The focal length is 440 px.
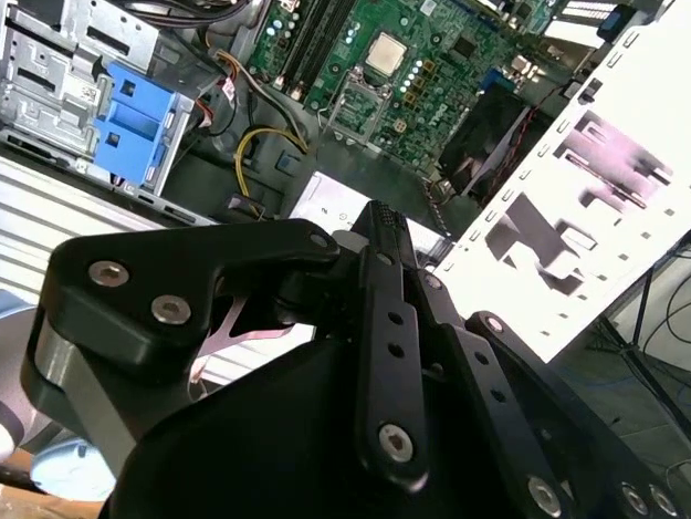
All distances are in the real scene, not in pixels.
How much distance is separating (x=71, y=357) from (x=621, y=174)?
0.611m

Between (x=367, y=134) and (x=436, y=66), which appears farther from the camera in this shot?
(x=367, y=134)

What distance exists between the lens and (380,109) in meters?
0.466

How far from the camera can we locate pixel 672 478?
2440 millimetres

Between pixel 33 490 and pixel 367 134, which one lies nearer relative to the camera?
pixel 367 134

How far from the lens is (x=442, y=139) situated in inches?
19.46

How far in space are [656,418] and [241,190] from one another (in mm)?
2527

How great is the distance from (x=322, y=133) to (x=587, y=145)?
1.032 feet

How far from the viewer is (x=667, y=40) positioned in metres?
0.458

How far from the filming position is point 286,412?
0.069 m

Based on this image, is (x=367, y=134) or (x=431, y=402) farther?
(x=367, y=134)

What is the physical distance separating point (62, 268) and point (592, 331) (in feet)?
6.242

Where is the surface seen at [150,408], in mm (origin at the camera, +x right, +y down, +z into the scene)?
(-31, 24, 70)

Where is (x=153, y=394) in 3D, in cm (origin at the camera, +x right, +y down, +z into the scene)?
(-3.2, 2.2, 7.2)

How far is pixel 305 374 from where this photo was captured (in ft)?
0.255

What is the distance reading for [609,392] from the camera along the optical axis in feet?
6.633

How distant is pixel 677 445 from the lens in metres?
2.276

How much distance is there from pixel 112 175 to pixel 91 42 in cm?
9.7

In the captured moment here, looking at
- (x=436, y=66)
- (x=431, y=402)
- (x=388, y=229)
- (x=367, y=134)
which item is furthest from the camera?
(x=367, y=134)

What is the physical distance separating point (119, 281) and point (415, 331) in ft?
0.188

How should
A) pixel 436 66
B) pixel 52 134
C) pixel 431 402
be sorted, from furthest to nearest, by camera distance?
1. pixel 436 66
2. pixel 52 134
3. pixel 431 402

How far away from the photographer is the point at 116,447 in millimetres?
67

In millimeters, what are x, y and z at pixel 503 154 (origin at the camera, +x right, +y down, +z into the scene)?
(130, -86, 356)
